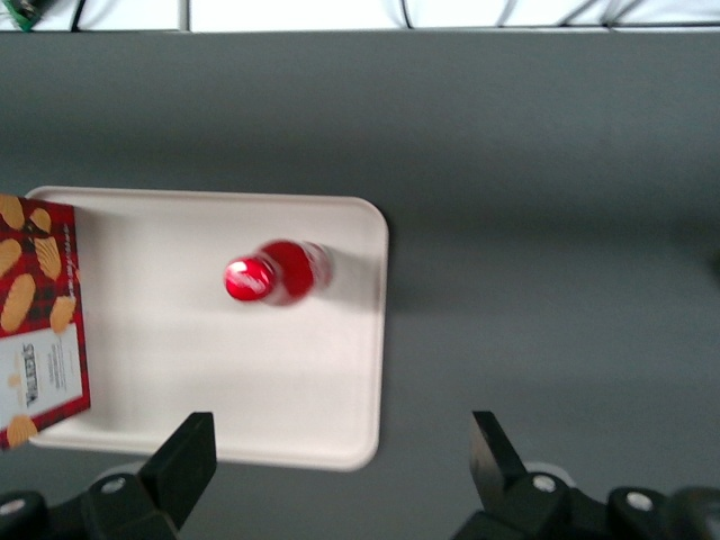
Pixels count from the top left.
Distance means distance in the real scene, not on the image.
The segment joining the spot at <349, 132> and the spot at <99, 248> has a length of 0.280 m.
The picture puts the spot at <347, 93> at a depth of 0.423 m.
The picture puts the spot at <678, 88> at a depth of 0.408 m.
In the real scene, the spot at <687, 469> and the spot at <491, 497> are separated by 0.445 m, point to point.
